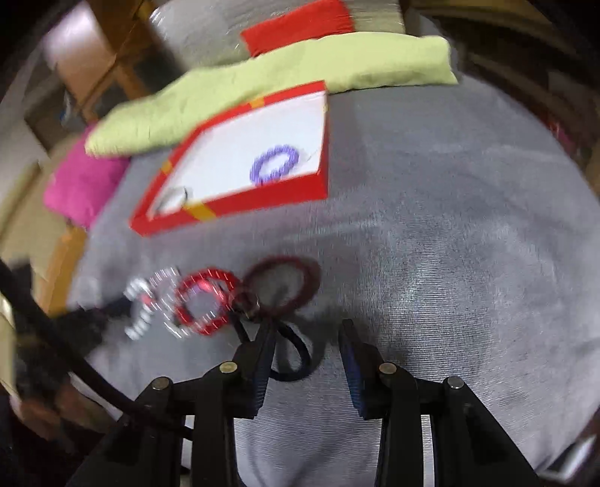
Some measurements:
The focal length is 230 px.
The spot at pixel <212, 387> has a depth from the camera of 7 centimetres.
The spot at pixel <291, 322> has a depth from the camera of 15 centimetres.
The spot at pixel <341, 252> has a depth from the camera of 16 centimetres.
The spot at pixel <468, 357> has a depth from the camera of 10 centimetres.
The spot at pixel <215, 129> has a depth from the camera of 37 centimetres.
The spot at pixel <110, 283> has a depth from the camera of 25 centimetres.
